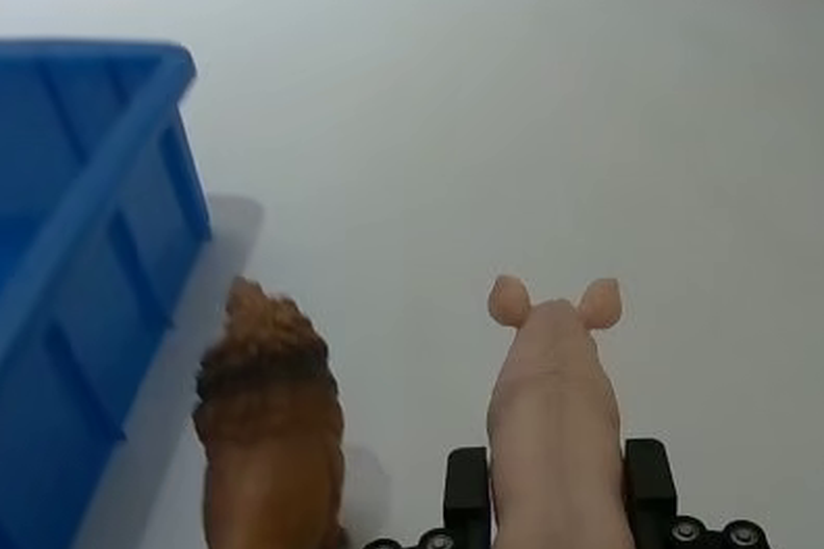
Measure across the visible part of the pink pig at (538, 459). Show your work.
Physical size ≈ 2.5 cm
Edges: (492, 460), (621, 459)
Apparent size = √((621 − 492)² + (460 − 459)²) = 129 px
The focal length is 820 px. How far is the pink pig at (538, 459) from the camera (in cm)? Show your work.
Distance from the camera = focal length × physical size / apparent size = 820 × 2.5 / 129 = 15.9 cm
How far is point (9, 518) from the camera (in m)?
0.188
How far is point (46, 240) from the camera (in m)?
0.207
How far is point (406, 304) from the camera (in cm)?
29.2
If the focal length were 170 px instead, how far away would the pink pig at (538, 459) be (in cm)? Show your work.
Distance from the camera = focal length × physical size / apparent size = 170 × 2.5 / 129 = 3.3 cm
